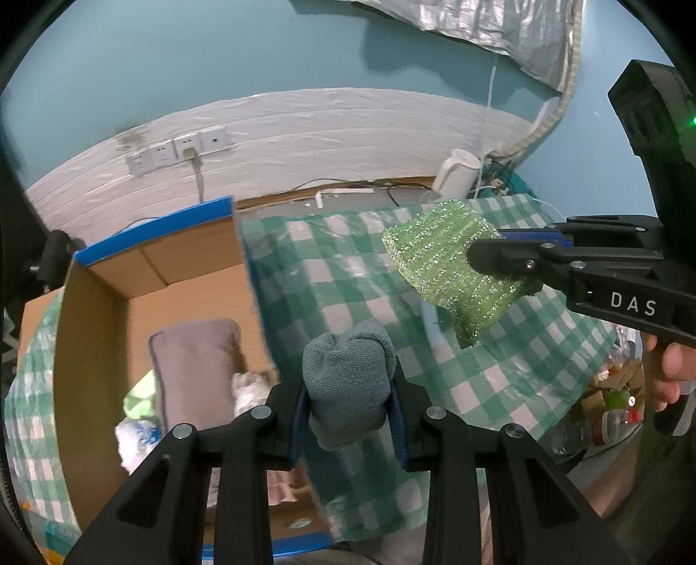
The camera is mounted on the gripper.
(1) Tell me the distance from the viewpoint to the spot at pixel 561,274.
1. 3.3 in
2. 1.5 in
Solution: 1. 3.3 in
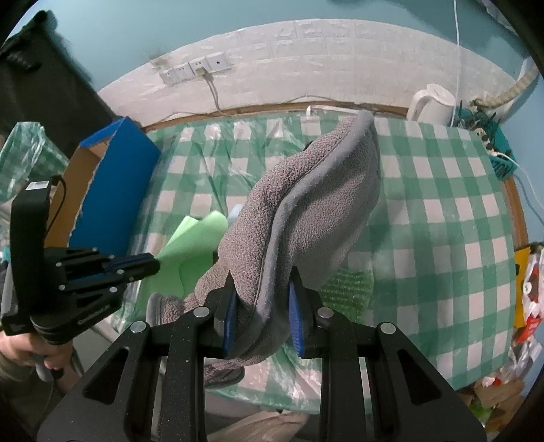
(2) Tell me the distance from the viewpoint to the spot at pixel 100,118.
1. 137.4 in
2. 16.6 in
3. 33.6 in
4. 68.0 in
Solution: 3. 33.6 in
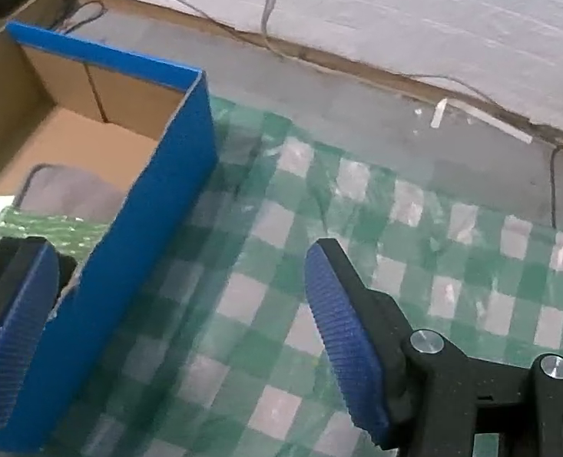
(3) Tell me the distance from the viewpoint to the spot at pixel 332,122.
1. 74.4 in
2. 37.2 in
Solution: 2. 37.2 in
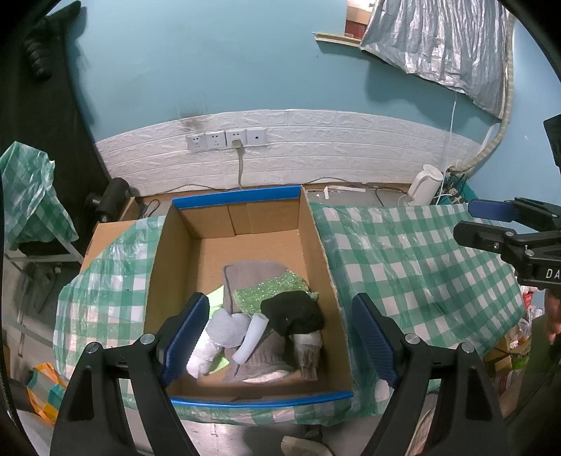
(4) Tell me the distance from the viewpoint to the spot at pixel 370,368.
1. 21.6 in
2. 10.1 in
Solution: 2. 10.1 in
